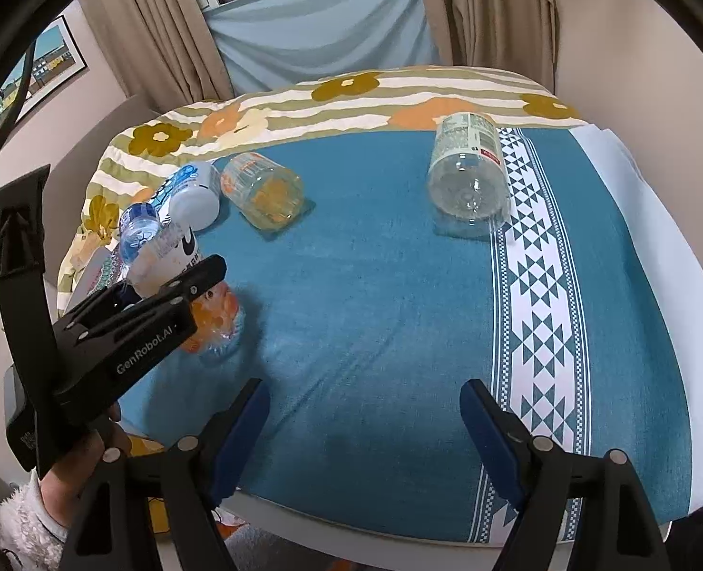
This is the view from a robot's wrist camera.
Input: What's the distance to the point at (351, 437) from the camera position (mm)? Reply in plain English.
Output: 154mm from the camera.
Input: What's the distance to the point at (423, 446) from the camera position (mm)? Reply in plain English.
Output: 142mm from the camera.
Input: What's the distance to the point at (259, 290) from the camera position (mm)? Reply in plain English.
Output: 233mm from the camera.
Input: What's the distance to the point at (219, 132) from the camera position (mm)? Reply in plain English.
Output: 1002mm from the camera.
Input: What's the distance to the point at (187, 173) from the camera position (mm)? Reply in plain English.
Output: 282mm from the camera.
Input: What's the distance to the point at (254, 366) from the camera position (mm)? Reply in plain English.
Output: 195mm from the camera.
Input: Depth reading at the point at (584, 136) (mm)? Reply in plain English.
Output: The point at (584, 136) sits about 250mm away.
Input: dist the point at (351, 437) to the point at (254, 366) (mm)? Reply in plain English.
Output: I get 86mm.
